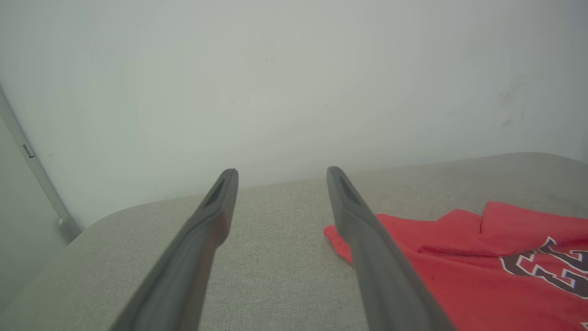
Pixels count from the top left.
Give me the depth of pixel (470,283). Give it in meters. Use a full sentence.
The z-distance from the camera to pixel (470,283) is 0.221 meters.
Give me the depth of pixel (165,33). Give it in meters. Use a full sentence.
The z-distance from the camera to pixel (165,33) is 0.500 meters.
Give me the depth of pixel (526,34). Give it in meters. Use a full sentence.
The z-distance from the camera to pixel (526,34) is 0.603 meters.
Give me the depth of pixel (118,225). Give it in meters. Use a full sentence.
The z-distance from the camera to pixel (118,225) is 0.403 meters.
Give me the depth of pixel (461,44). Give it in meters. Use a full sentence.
The z-distance from the camera to pixel (461,44) is 0.593 meters.
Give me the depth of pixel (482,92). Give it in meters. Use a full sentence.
The z-distance from the camera to pixel (482,92) is 0.652 meters.
